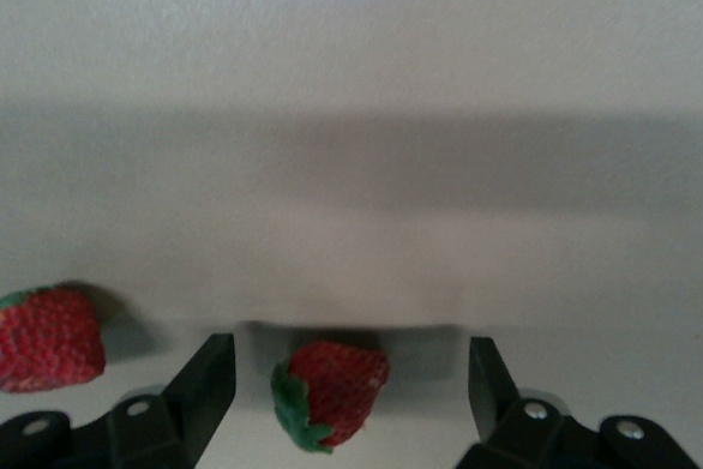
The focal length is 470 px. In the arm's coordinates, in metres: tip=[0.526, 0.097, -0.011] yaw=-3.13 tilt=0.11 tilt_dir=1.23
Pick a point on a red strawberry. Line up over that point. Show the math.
Red strawberry: pixel (52, 348)
Spot straight below the gripper: (356, 351)
Offset right in the image ≈ -0.090 m
Offset up in the image ≈ 0.016 m
Image right, in the arm's axes = (cos(yaw), sin(yaw)) = (cos(-3.13), sin(-3.13)) = (-1.000, -0.012)
Image up, in the arm's axes = (-sin(yaw), cos(yaw)) = (0.012, -1.000)
Move = offset right × image right + offset up × image up = -0.090 × (-1.000, -0.012) + 0.016 × (0.012, -1.000) = (0.090, -0.015) m
Target = tip + move = (0.526, 0.097) + (0.090, -0.015) = (0.616, 0.082) m
Distance to move = √(0.090² + (-0.015)²) = 0.091 m
Lined up before the move (within 0.02 m)? 0.091 ≥ 0.02, so no
